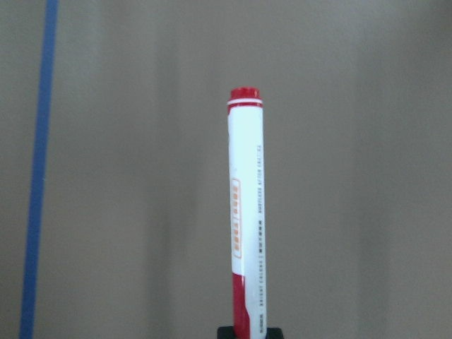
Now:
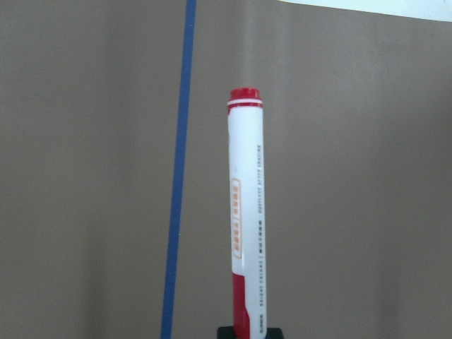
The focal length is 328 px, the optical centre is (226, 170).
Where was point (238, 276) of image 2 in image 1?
moved
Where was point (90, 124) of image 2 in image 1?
out of view
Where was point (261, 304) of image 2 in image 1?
moved
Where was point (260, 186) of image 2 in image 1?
moved
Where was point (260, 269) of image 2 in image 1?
moved
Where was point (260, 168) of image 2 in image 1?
moved
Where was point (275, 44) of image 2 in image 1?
out of view
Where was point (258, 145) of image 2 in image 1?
moved
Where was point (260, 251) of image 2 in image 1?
moved
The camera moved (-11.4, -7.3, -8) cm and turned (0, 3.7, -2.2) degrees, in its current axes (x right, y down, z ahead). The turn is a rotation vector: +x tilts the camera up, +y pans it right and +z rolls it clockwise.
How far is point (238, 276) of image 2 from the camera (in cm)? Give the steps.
Match in image 1: it moved, so can't triangulate
Depth by eye ≈ 14.4 cm
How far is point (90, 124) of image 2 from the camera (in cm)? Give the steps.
Match in image 1: out of view, so can't triangulate
Depth by eye ≈ 33.3 cm
